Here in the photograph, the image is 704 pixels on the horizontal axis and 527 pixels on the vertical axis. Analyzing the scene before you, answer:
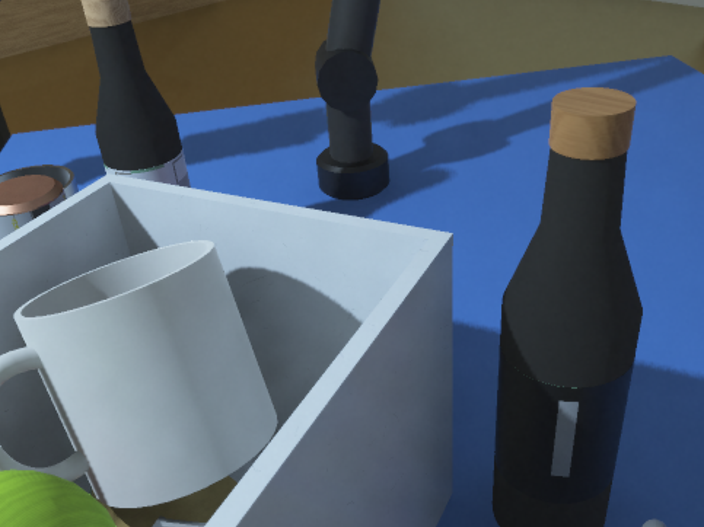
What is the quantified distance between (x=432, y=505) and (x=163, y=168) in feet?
1.048

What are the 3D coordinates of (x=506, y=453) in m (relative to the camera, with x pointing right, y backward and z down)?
(0.076, -0.364, 0.094)

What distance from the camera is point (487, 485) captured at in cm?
42.1

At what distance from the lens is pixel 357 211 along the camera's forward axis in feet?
2.340

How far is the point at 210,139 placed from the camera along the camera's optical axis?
0.898 meters

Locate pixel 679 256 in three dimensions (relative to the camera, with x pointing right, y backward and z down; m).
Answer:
(0.265, -0.606, -0.005)

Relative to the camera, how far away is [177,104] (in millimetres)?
2826

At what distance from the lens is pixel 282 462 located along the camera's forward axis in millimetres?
221

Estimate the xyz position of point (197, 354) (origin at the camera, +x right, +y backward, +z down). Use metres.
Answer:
(-0.064, -0.308, 0.038)

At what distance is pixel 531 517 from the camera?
37.0 centimetres

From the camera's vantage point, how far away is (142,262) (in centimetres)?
37.5

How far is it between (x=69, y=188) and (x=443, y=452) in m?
0.346

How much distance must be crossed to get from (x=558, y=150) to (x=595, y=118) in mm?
19

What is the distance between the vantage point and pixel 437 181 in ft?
2.479

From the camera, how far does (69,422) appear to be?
0.314 meters
